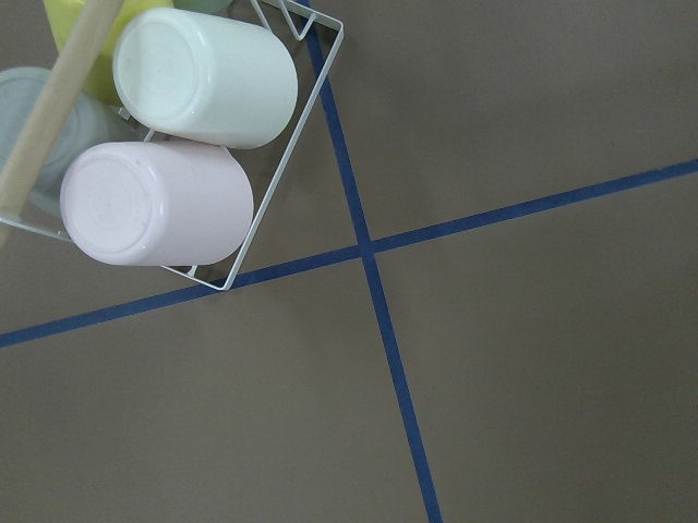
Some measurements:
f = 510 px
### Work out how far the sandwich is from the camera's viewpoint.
I don't see the sandwich anywhere in the frame.

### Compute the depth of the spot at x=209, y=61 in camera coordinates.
0.240 m

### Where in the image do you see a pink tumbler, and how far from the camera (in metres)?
x=155, y=203, 0.234 m

